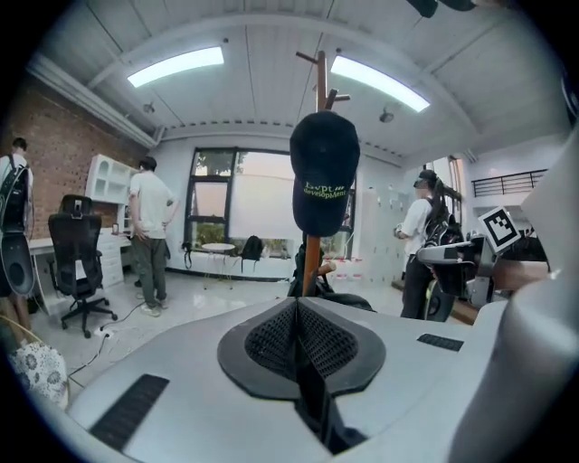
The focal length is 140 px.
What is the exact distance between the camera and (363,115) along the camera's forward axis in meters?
1.642

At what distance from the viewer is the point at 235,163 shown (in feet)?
8.129

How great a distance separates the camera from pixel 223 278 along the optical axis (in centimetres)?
220.5

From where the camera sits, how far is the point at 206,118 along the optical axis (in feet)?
5.883

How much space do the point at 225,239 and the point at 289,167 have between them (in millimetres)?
1912

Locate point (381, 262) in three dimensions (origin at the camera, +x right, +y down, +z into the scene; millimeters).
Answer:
(1652, 598, 2240)

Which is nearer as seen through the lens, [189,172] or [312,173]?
[312,173]

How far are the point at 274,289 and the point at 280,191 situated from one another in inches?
71.32

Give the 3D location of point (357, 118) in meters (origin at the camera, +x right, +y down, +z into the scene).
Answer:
(1.079, -1.840, 1.749)

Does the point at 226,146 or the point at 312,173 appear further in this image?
the point at 226,146

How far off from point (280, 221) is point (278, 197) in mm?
465

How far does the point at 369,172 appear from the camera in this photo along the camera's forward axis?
103.51 inches

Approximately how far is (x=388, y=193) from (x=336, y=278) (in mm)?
1899

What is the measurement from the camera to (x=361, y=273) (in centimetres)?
236.1

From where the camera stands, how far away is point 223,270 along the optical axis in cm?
221.0

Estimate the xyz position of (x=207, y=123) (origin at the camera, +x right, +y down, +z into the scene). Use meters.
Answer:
(-1.594, -2.028, 1.943)

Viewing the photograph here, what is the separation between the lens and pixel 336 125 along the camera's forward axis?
8.68 inches

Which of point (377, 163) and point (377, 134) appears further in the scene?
point (377, 163)

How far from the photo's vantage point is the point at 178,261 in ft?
7.142

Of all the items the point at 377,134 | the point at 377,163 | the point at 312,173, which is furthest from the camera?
the point at 377,163

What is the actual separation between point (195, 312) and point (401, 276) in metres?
3.568

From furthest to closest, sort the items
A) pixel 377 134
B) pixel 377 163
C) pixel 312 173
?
1. pixel 377 163
2. pixel 377 134
3. pixel 312 173

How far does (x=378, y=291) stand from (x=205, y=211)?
3.550m
